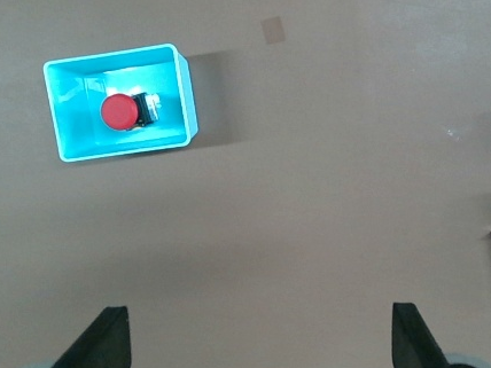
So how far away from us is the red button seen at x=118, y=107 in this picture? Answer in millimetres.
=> Approximately 463 millimetres.
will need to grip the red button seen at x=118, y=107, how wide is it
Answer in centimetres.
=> It's about 3.8 centimetres across.
